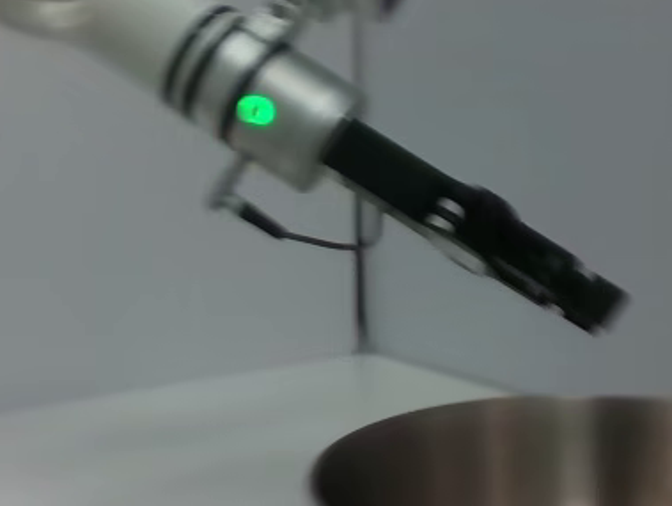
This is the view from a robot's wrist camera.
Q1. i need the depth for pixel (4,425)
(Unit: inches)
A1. That's 33.3 inches.

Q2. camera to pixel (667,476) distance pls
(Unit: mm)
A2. Somewhere near 459 millimeters.

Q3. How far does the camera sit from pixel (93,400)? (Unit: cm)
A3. Maybe 91.3 centimeters.

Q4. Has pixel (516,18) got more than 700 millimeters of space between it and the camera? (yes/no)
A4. Yes

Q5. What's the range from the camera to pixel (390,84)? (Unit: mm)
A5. It's 979 millimeters away.

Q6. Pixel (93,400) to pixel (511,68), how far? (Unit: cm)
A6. About 44.3 centimeters.

